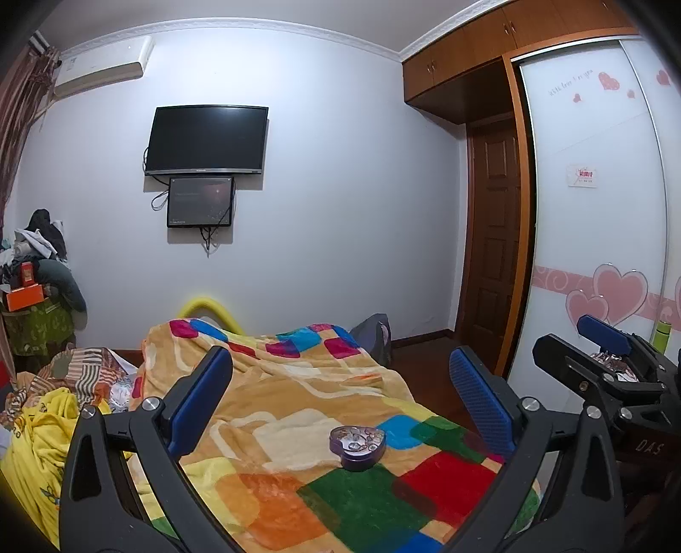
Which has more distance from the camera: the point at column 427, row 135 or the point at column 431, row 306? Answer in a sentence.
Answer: It's the point at column 431, row 306.
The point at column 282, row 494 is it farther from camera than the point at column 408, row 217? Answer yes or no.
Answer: no
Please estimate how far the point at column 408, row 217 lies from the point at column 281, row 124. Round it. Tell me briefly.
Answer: roughly 113 cm
